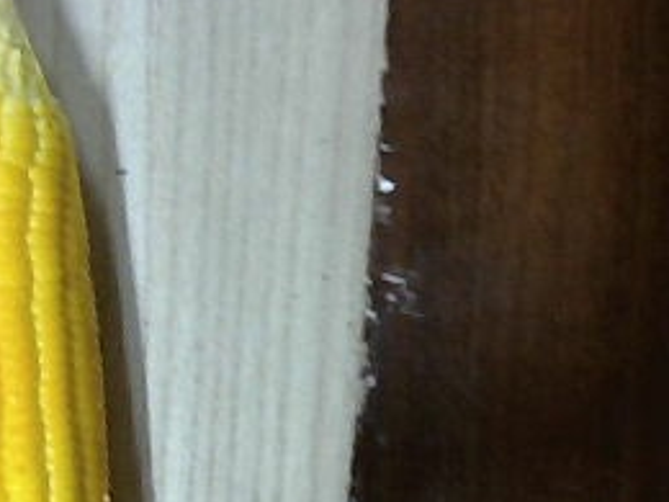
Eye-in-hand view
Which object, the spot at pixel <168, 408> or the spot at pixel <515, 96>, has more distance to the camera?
the spot at pixel <168, 408>

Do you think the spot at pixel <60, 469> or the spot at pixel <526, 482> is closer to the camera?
the spot at pixel <526, 482>

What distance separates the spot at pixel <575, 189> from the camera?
7.8 inches

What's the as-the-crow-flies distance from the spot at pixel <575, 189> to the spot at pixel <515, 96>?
0.7 inches

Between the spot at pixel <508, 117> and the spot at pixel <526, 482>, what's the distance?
2.4 inches

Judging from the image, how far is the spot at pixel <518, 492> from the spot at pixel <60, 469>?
5.5 inches

